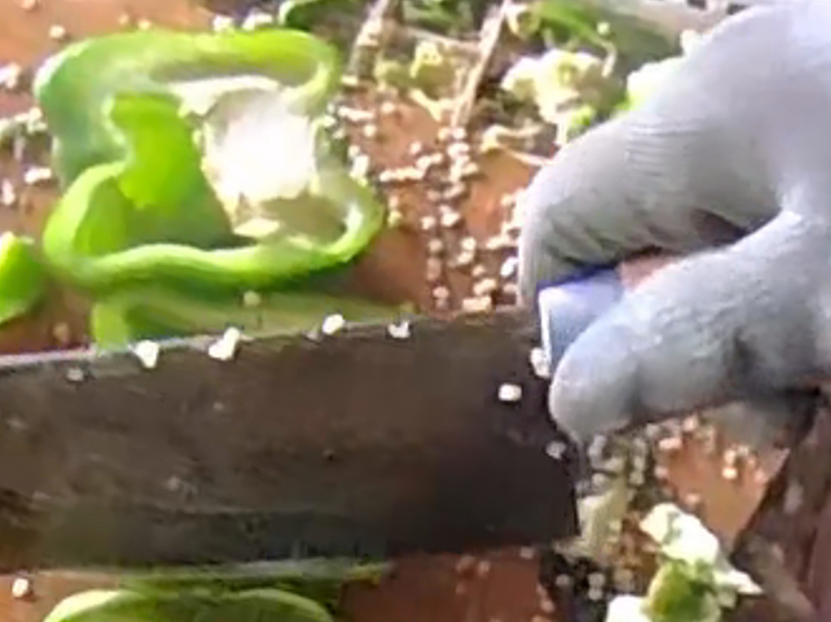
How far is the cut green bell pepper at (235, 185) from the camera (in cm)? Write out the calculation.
Opposite edges: (46, 218), (386, 218)
Physical span ≈ 9.9 cm
Apparent span = 386 - 46 = 340 px
Focal length ≈ 1470 px
Distance = focal length × physical span / apparent span = 1470 × 9.9 / 340 = 42.8 cm
